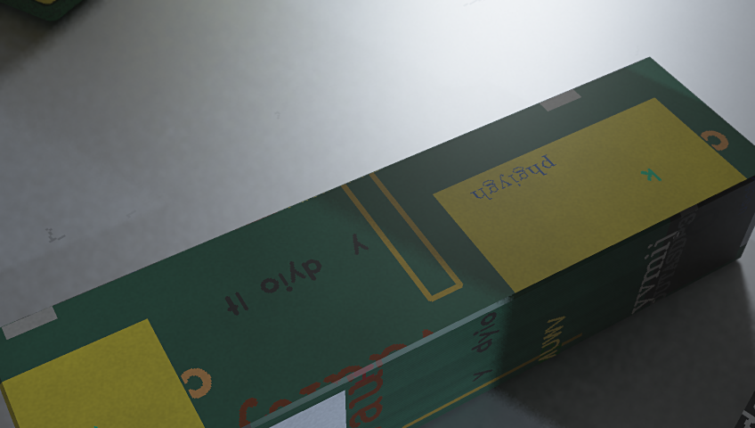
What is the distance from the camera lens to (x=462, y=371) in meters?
0.22

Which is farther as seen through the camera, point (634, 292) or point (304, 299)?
point (634, 292)

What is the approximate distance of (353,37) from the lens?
1.041ft

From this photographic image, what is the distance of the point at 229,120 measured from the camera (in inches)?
11.47

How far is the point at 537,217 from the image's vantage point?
8.70 inches

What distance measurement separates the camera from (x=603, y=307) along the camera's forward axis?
23.3 cm

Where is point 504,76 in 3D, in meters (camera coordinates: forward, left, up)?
(0.305, -0.039, 0.042)

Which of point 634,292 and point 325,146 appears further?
point 325,146

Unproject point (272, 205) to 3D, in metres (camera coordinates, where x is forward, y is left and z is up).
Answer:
(0.270, 0.028, 0.002)

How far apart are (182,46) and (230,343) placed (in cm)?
14.3

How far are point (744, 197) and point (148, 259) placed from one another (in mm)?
148

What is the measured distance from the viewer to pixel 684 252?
0.24 metres

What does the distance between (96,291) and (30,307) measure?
49mm

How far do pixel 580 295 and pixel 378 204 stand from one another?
1.94 inches

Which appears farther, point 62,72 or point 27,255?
point 62,72

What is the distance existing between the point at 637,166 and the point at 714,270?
0.140 ft

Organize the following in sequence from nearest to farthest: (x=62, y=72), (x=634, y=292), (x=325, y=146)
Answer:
(x=634, y=292) < (x=325, y=146) < (x=62, y=72)

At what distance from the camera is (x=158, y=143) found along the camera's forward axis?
285 mm

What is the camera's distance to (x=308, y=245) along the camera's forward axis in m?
0.21

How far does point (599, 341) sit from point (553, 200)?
4.0 centimetres

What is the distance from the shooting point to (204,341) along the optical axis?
198mm

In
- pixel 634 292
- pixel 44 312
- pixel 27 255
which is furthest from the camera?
pixel 27 255

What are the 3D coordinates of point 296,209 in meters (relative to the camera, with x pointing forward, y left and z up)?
(0.222, 0.018, 0.001)
